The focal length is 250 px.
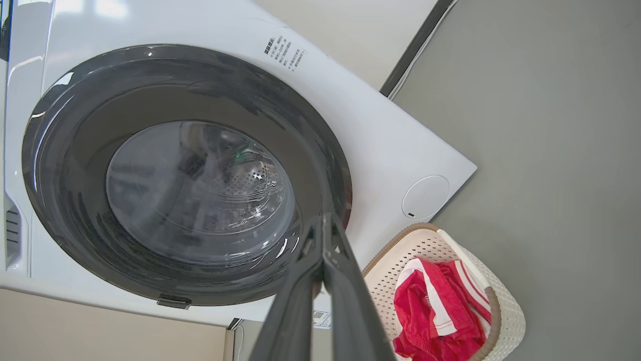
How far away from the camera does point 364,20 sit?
774mm

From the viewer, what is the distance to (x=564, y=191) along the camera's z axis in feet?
1.290

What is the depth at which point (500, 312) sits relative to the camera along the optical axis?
333 mm

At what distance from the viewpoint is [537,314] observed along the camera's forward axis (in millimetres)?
367

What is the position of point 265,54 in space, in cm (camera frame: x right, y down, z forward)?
(-7.4, -19.6, 33.8)

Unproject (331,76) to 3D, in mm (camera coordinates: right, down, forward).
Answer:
(18, -181, 370)

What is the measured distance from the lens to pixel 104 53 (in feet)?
0.977

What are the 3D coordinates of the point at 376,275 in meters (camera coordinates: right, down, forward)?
(0.123, 0.166, 0.523)

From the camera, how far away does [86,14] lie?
0.281 metres

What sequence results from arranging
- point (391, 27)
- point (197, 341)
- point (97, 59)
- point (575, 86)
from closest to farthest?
1. point (97, 59)
2. point (575, 86)
3. point (391, 27)
4. point (197, 341)

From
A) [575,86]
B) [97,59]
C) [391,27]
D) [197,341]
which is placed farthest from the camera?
[197,341]

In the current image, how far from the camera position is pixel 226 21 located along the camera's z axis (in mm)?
311

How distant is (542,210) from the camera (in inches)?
16.21

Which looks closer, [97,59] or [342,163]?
[97,59]

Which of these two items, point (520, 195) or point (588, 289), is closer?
point (588, 289)

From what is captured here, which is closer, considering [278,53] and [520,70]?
[278,53]

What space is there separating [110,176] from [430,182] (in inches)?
22.83

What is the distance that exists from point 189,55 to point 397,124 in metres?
0.328

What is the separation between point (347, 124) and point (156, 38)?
0.287 m

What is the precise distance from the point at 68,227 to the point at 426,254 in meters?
0.643

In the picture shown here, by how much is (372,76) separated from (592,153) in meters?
0.673

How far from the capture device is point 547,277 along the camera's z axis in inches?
14.72

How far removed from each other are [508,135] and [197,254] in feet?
2.331
